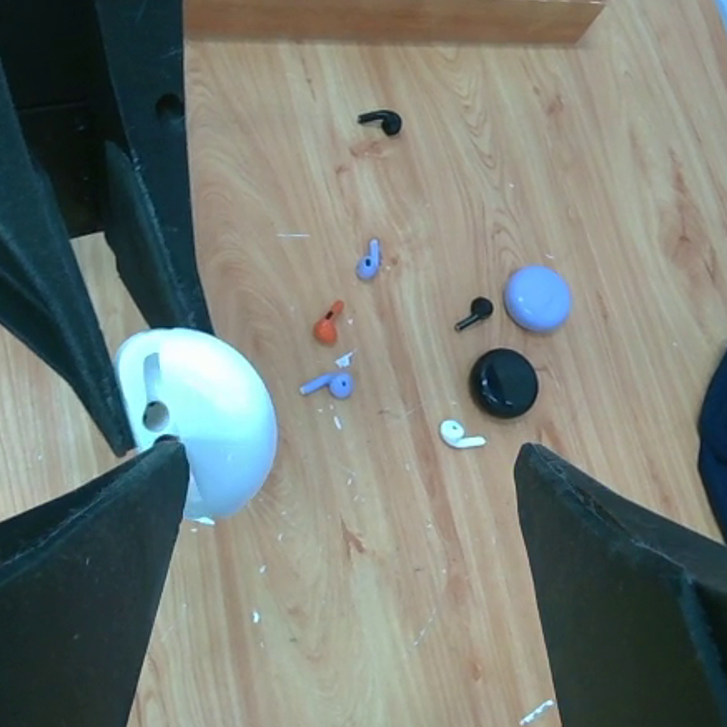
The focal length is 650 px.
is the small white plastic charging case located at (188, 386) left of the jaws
Yes.
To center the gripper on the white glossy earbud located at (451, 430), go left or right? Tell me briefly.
Right, judging by the image.
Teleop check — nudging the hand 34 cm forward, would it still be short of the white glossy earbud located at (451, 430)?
No.
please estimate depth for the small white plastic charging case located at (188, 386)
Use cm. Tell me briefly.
That's 15.0 cm.
